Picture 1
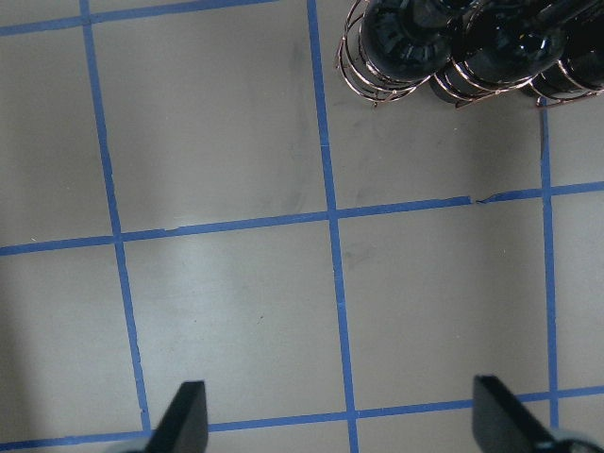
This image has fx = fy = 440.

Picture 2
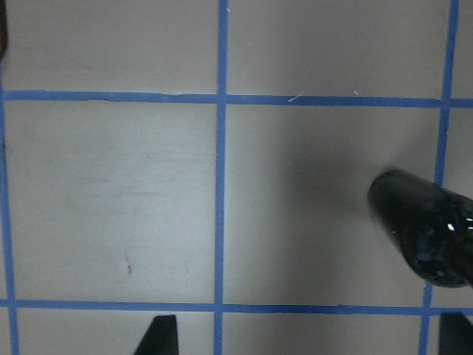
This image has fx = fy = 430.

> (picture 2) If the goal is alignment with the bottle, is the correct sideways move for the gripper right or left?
right
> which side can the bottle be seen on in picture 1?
right
